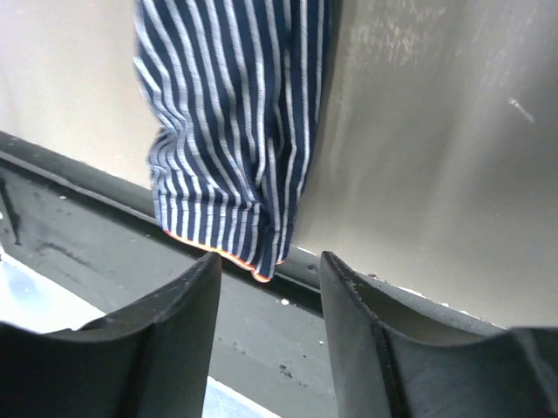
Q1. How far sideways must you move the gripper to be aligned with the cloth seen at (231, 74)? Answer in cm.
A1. Left: 1.5 cm

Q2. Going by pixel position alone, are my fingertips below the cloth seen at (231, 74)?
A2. Yes

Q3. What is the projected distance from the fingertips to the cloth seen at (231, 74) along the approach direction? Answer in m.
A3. 0.048 m

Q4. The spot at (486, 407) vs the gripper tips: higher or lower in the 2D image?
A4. Lower

